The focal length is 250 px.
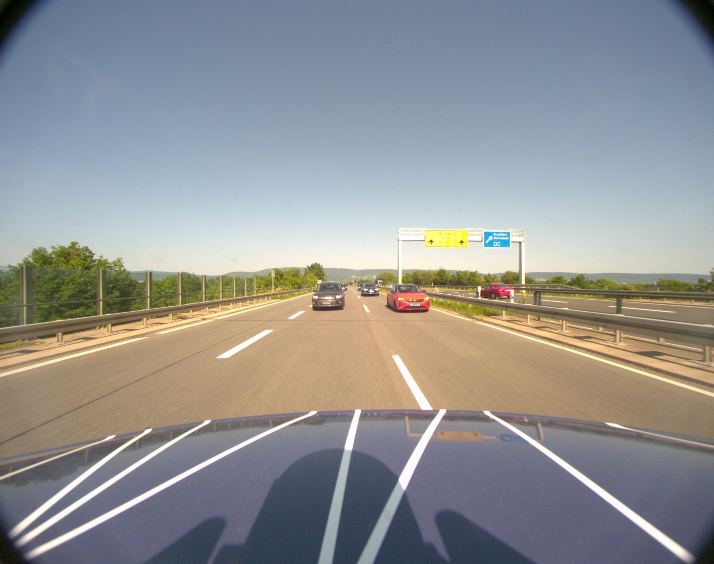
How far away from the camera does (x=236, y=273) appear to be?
102ft

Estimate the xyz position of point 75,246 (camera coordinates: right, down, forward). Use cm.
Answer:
(-2904, -396, 2578)

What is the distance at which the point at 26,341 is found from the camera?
18.5 ft

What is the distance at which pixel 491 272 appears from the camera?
48.2 m

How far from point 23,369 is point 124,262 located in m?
30.2

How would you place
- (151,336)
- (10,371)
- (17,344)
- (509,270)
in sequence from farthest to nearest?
(509,270), (151,336), (17,344), (10,371)

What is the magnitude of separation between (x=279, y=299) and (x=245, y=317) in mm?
11629

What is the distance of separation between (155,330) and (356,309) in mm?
9527

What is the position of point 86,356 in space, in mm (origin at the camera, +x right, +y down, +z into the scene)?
(-6773, 1780, 6238)

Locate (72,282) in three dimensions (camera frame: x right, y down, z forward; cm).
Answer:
(-2605, -24, 2284)

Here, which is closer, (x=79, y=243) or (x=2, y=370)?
(x=2, y=370)

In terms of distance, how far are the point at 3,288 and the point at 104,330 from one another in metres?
36.2

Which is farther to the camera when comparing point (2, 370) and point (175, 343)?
point (175, 343)

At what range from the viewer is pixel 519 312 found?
7.95 meters

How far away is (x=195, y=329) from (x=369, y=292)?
2097 centimetres

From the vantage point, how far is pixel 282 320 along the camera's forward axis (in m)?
11.5

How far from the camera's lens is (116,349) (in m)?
6.93

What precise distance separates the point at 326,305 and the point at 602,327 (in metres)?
11.0

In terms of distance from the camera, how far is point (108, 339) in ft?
25.3

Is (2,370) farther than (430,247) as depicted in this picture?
No

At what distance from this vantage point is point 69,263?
2541 centimetres

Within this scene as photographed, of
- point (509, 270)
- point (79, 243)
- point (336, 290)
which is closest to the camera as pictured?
point (336, 290)

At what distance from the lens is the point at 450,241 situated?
98.5ft
